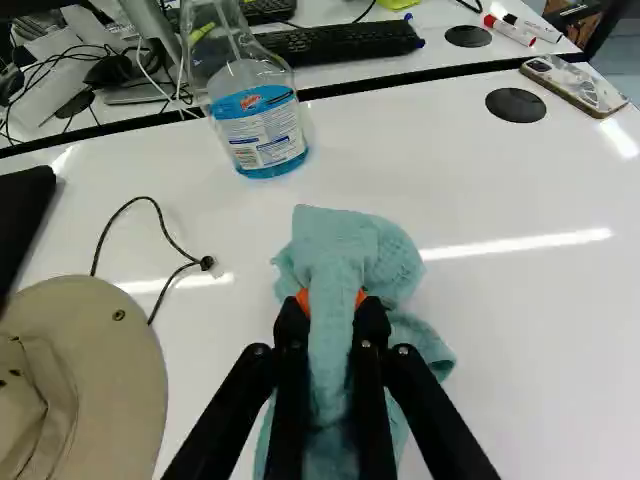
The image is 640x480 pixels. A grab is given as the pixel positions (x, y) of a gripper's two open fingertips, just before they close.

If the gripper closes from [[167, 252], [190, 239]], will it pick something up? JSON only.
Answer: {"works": true}

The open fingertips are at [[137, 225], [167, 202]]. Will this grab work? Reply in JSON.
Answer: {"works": false, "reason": "off_balance"}

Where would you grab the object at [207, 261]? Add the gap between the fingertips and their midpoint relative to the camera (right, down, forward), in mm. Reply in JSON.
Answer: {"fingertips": [[164, 246], [185, 229]], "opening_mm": 32, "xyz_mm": [-193, -14, 299]}

